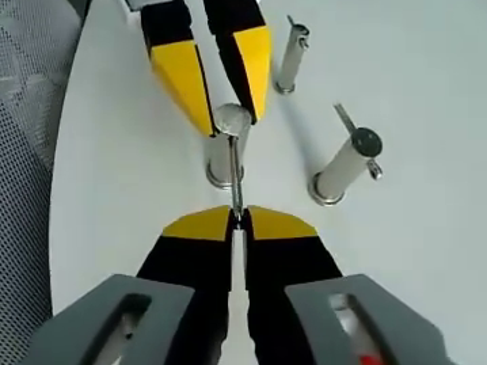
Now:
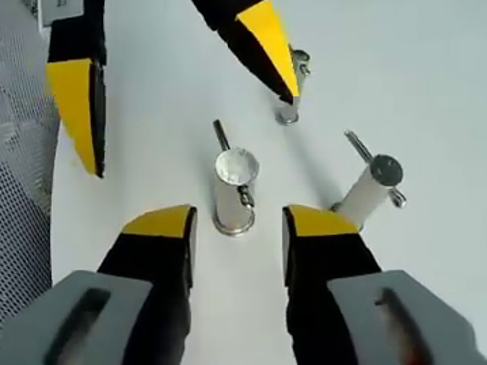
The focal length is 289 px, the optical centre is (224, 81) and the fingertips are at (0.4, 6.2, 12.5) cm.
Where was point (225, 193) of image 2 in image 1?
[218, 149]
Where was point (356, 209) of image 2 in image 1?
[338, 176]
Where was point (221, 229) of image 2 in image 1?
[213, 182]
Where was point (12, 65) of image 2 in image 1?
[24, 22]
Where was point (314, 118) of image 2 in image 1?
[307, 88]
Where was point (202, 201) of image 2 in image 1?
[197, 156]
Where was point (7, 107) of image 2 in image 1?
[16, 61]
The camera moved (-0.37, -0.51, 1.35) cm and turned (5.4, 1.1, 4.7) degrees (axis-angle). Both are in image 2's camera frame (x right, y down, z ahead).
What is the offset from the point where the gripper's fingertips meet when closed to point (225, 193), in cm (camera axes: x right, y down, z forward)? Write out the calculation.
Match in image 1: (218, 149)
Lens distortion: too large to triangulate
Depth by eye ≈ 12.5 cm
Right of the camera ≈ 0.1 cm
Down from the camera ≈ 5.1 cm
Offset = (right, down, depth) − fingertips = (0.1, 5.1, 12.5) − (0.4, 6.2, 12.5) = (-0.3, -1.1, 0.0) cm
Between the fingers? maybe
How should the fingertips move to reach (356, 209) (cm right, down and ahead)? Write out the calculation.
Match in image 1: (338, 176)
Lens distortion: too large to triangulate
Depth by eye ≈ 13.2 cm
Right of the camera ≈ 7.0 cm
Down from the camera ≈ 6.8 cm
Offset = (right, down, depth) − fingertips = (7.0, 6.8, 13.2) − (0.4, 6.2, 12.5) = (6.6, 0.6, 0.7) cm
Between the fingers? no
